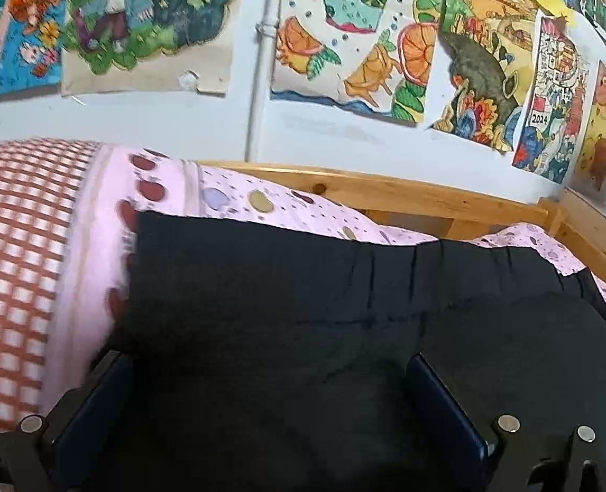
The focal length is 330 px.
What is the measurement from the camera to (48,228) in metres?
0.111

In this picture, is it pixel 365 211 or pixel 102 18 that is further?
pixel 365 211

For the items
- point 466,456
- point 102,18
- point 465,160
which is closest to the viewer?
point 466,456

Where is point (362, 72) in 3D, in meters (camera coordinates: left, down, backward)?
(-0.096, -0.267, -0.447)

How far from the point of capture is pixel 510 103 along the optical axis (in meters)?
0.525

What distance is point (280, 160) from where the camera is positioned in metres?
0.500

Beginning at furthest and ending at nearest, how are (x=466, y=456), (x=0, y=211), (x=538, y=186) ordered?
(x=538, y=186), (x=0, y=211), (x=466, y=456)

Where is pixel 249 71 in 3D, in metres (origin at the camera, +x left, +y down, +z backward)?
(0.071, -0.250, -0.413)

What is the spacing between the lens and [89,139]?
0.397 meters

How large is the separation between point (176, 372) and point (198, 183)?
5.03 inches

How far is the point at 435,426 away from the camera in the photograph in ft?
0.288

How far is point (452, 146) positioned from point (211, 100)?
0.433 meters

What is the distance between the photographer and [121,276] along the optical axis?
0.405 feet

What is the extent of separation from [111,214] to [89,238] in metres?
0.020

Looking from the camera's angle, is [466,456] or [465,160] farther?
[465,160]

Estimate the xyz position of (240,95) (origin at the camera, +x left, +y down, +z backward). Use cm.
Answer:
(8.6, -21.9, -43.0)

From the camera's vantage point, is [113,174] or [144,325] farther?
[113,174]

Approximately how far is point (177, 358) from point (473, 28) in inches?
25.36

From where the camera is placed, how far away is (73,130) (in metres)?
0.381

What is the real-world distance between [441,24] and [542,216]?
0.487m

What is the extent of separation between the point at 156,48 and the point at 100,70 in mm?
88

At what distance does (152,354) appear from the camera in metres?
0.109

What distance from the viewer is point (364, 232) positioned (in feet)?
0.953
